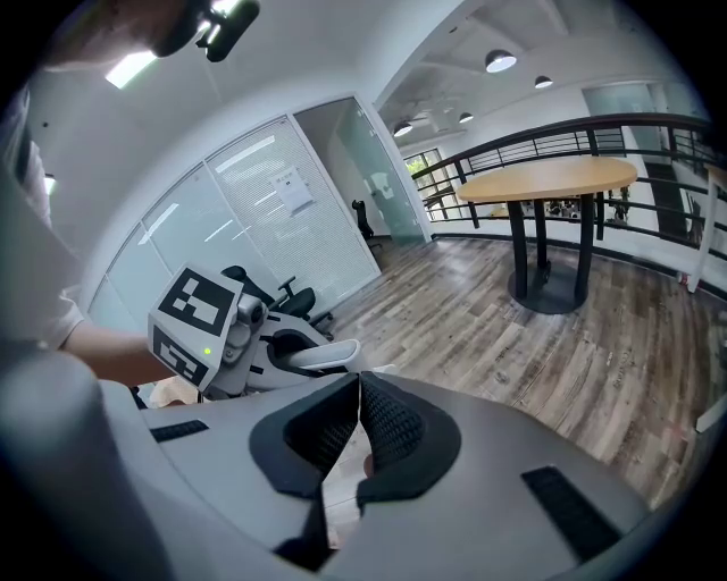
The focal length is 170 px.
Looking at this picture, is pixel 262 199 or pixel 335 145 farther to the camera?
pixel 335 145

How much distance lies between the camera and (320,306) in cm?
212.9

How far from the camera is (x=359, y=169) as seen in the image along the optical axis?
2.668 metres

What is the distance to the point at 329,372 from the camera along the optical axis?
17.0cm

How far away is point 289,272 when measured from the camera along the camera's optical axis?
1910mm

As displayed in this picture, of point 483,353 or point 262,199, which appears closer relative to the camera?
point 483,353

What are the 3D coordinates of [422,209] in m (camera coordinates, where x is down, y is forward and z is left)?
(-1.106, 2.256, -0.865)

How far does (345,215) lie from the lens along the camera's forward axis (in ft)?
6.470

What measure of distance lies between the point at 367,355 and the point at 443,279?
0.973 meters

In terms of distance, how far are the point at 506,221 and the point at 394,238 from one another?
6.232 ft

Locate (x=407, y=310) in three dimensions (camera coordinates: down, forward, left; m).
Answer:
(0.203, 1.434, -0.392)

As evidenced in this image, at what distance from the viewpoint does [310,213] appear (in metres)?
1.836

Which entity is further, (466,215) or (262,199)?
(466,215)

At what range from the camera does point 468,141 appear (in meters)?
4.821

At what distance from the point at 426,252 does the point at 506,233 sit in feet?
3.242

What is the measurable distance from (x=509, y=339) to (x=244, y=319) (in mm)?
1135

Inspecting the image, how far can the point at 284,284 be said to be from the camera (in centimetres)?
180.5

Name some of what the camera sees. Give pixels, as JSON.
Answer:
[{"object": "black railing", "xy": [636, 124]}]
